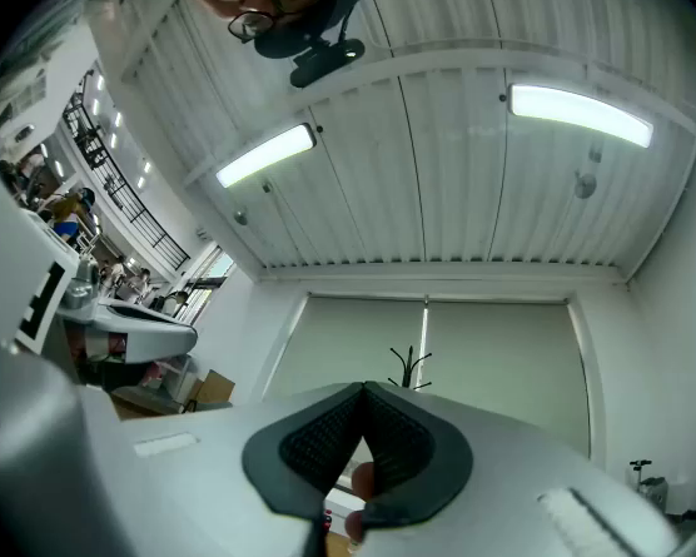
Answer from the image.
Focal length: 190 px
[request] Depth estimate for pixel <393, 249>, please. (Unit: centimetres)
[reply] around 206 centimeters
[request] What's the distance to pixel <485, 149> from the camera position? (Unit: centimetres)
[reply] around 101 centimeters
[request] From where this photo was taken, how far away is pixel <433, 321>? (Unit: centimetres)
[reply] around 184 centimeters
